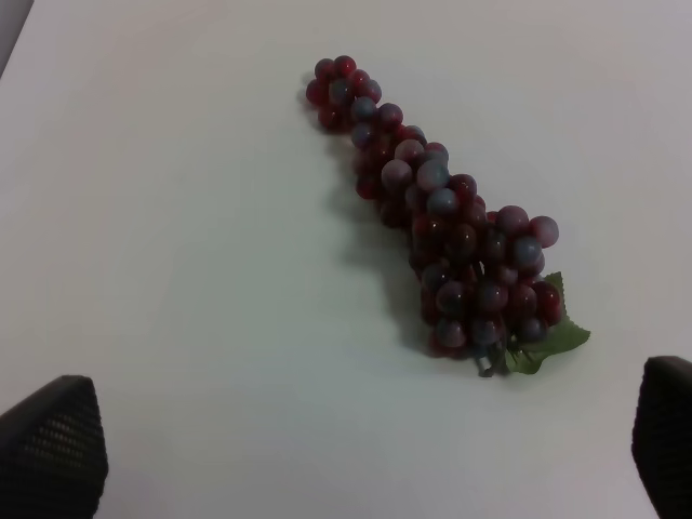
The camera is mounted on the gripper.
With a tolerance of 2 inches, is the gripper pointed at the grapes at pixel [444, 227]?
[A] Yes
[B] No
[B] No
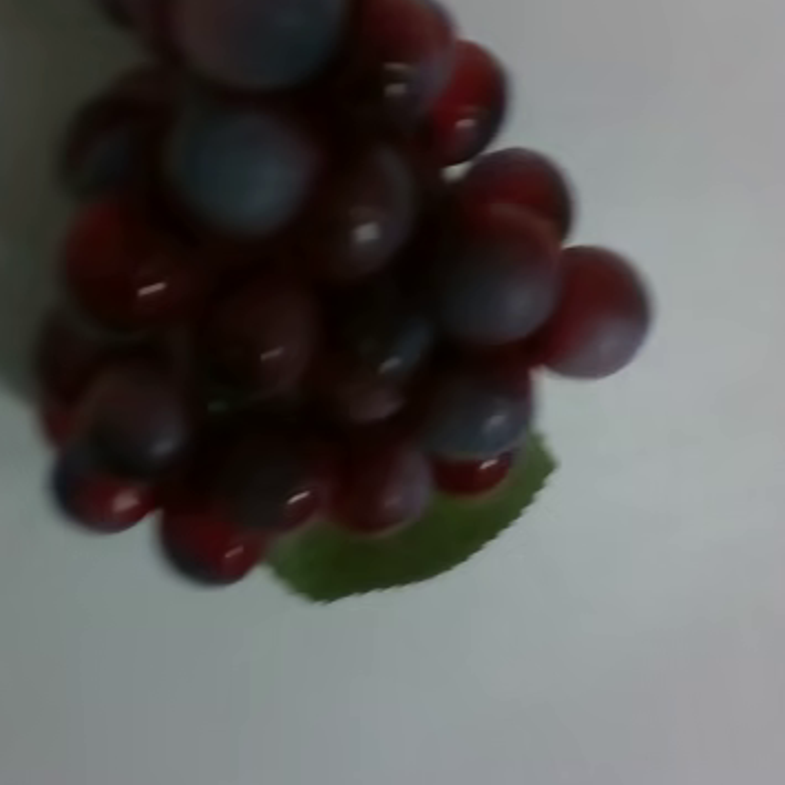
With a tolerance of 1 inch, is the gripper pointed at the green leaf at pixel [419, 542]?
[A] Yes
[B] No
[B] No
